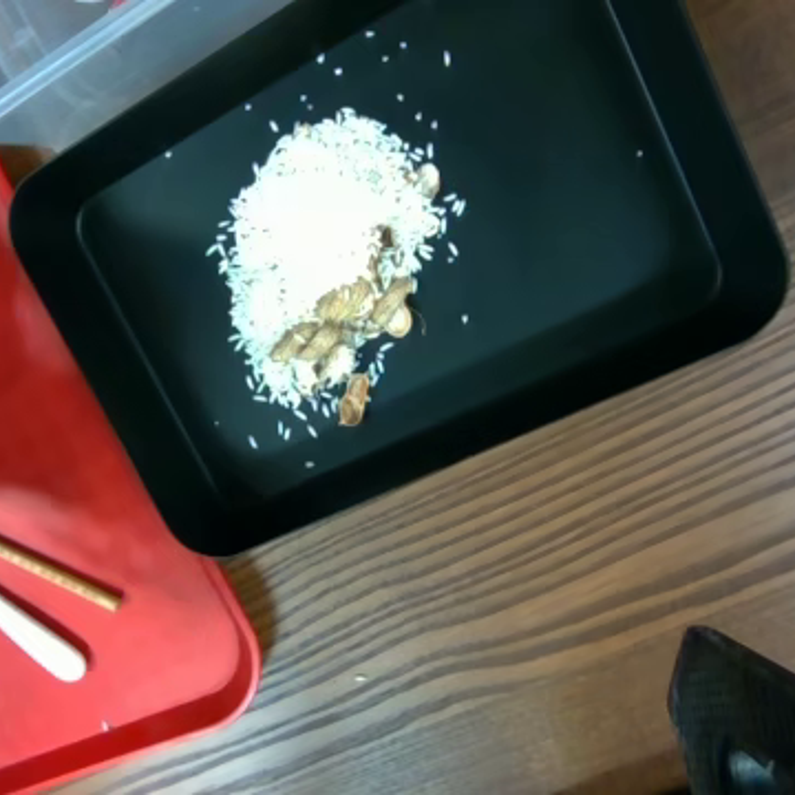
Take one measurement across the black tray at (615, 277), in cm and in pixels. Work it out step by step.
Physical span ≈ 26.9 cm
Opposite edges: (78, 356), (713, 88)
Span in the image = √((713 − 78)² + (356 − 88)²) = 689 px
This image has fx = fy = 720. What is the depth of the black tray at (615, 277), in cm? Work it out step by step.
Distance from the camera = focal length × physical span / span in the image = 720 × 26.9 / 689 = 28.1 cm
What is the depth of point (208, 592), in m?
0.369
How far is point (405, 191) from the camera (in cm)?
30.3
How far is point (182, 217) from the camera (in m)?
0.327
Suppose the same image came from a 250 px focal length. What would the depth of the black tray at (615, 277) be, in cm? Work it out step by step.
Distance from the camera = focal length × physical span / span in the image = 250 × 26.9 / 689 = 9.8 cm
